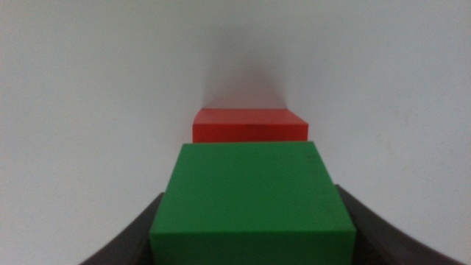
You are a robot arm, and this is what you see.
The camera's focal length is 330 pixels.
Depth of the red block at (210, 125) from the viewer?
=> Measured from the camera, the red block at (210, 125) is 14.3cm away.
